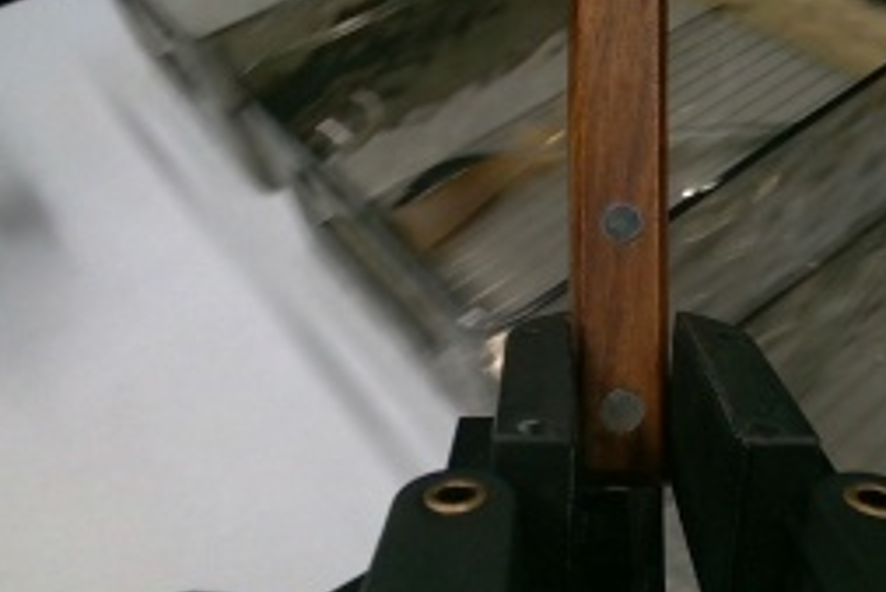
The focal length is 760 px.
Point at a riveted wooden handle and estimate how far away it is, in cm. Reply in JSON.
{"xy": [614, 92], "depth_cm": 9.7}
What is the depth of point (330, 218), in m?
0.27
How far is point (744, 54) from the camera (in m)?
0.37
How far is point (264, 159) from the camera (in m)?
0.33
